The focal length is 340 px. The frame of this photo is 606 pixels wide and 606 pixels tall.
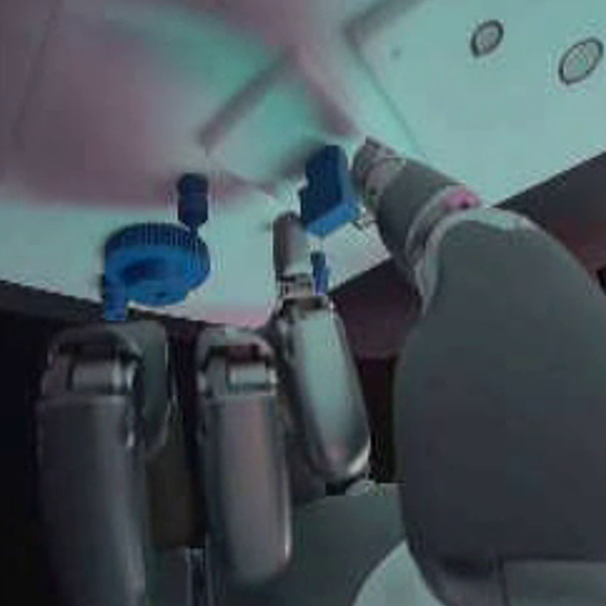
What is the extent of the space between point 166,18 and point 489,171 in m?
0.17

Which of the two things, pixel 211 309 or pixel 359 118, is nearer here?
pixel 359 118

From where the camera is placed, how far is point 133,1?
77mm

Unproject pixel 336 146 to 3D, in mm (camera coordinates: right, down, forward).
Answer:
(13, -52, 133)

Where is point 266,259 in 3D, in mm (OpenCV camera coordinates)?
(-24, -22, 219)

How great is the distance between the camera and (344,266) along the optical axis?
0.822 feet

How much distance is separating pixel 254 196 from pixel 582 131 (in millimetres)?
182

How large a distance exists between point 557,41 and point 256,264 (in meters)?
0.19

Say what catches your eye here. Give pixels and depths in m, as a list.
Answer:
- blue gear (156, 261): 0.178 m
- small blue block (326, 186): 0.129 m

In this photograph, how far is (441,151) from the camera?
14.4 centimetres

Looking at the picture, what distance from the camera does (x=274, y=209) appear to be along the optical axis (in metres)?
0.17

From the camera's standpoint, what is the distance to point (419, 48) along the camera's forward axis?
97mm

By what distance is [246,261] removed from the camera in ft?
0.72

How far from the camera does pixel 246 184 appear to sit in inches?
6.03

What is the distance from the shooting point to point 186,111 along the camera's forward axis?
115 mm

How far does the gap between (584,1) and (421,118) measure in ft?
0.25

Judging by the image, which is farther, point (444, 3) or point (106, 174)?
point (106, 174)

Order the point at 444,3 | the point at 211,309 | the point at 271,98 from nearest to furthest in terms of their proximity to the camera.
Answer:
the point at 444,3, the point at 271,98, the point at 211,309
